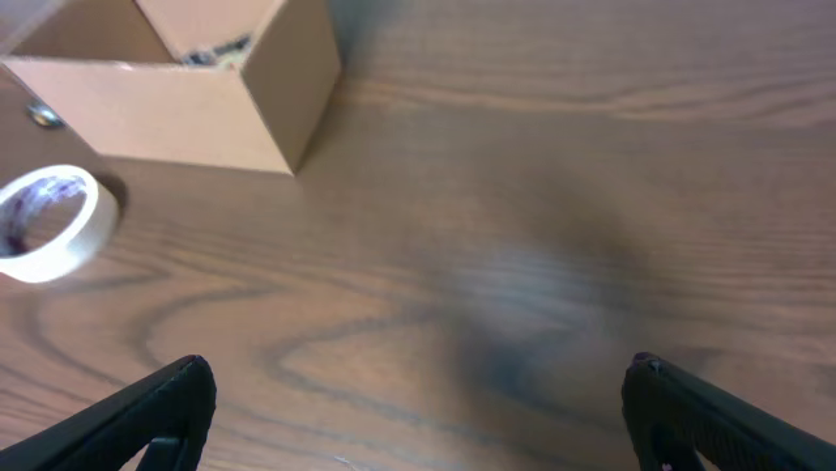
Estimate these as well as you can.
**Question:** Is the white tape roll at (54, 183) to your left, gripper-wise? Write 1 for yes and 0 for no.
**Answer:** 1

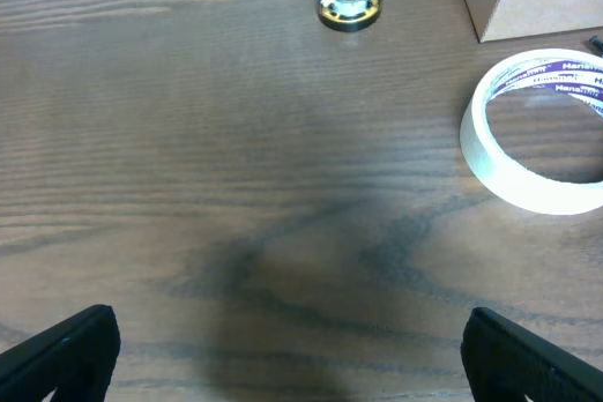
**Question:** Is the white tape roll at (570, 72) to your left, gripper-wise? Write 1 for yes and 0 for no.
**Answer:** 0

